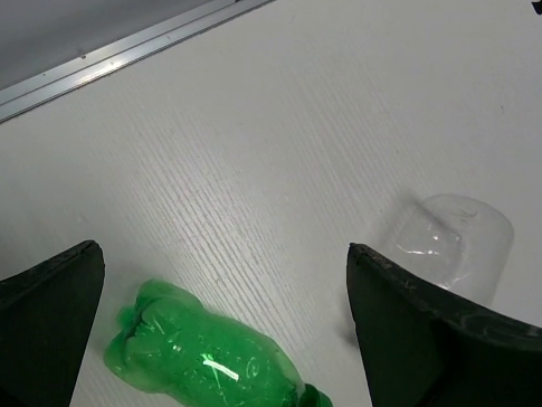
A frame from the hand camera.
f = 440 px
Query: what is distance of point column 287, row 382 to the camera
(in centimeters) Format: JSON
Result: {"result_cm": 28}
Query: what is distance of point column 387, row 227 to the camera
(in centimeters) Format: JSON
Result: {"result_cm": 36}
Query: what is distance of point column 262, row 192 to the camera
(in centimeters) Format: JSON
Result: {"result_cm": 32}
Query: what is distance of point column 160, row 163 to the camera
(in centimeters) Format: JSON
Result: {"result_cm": 30}
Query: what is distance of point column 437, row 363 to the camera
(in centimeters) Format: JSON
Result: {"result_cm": 8}
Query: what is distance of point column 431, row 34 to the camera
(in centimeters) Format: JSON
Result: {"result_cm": 39}
